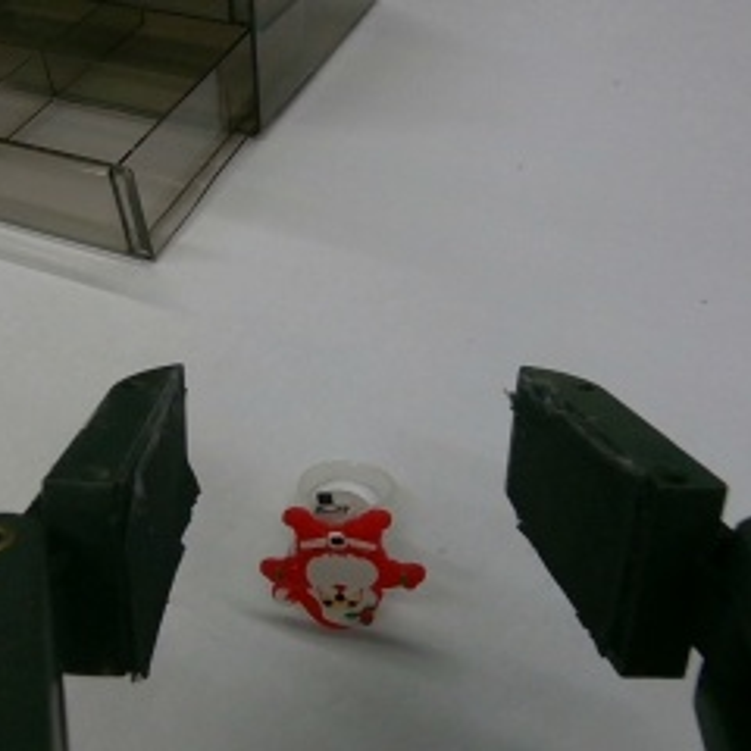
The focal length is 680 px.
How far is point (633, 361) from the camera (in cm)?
16.8
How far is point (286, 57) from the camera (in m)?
0.236
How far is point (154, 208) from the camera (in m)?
0.193
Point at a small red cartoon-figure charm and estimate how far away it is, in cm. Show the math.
Location: (336, 571)
Edges: (289, 510), (415, 586)
Size in the image = √((415 − 289)² + (586 − 510)²) = 147 px
Physical size ≈ 2.5 cm
Depth = focal length × physical size / size in the image = 680 × 2.5 / 147 = 11.6 cm
